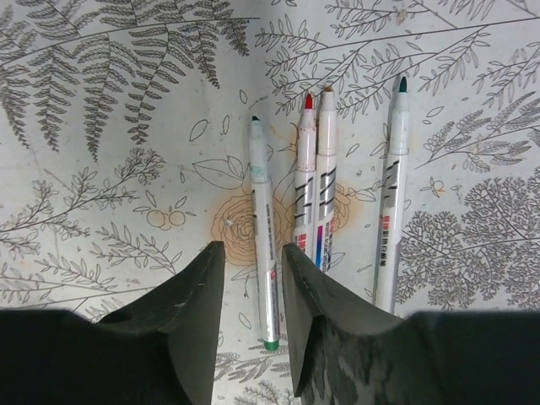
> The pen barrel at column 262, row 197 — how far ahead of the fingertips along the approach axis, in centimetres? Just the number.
3.9
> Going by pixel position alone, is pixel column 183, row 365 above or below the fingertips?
Below
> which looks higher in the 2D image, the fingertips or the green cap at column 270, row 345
The fingertips
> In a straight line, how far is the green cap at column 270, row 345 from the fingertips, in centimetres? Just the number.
8.4
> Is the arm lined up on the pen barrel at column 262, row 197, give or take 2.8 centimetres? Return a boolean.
True
